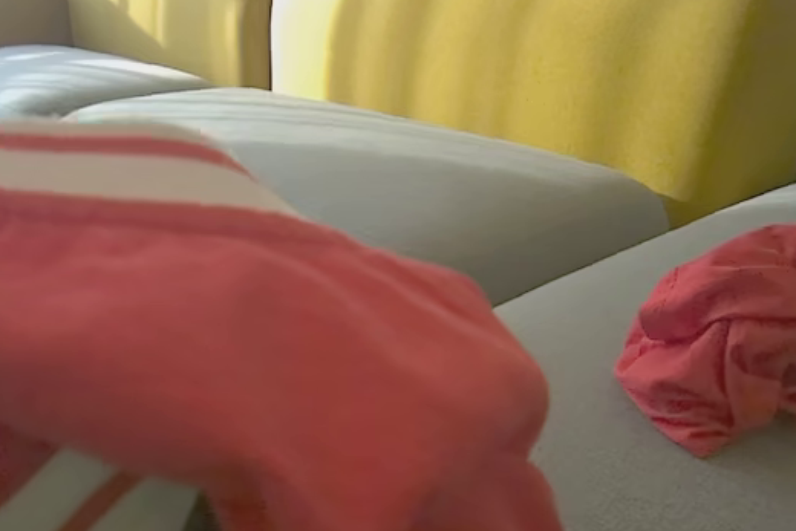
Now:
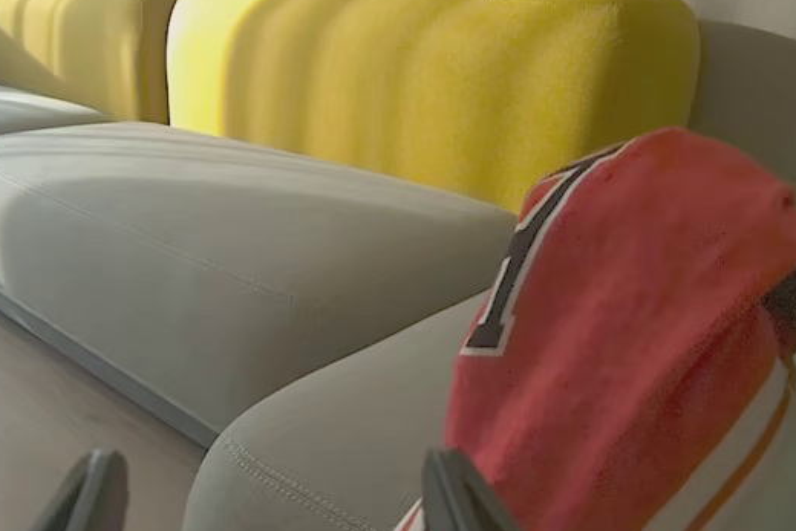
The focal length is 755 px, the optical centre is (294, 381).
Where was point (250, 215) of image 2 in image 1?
[359, 177]
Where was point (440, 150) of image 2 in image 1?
[556, 113]
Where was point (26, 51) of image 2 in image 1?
[131, 18]
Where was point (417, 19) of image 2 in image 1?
out of view
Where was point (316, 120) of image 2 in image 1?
[424, 83]
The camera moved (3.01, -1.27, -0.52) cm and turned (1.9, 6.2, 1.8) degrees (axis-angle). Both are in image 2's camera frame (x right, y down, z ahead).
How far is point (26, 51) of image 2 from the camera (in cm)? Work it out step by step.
In image 1: (131, 18)
Lens distortion: small
Corrected for the turn = (131, 18) rotated by (-1.9, -6.2, -1.8) degrees = (35, 45)
Shift in x = 35 - 26 = 9 px, too small to triangulate
Depth by eye: about 216.5 cm
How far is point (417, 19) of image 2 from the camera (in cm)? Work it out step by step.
In image 1: out of view, so can't triangulate
Depth by eye: about 123.0 cm
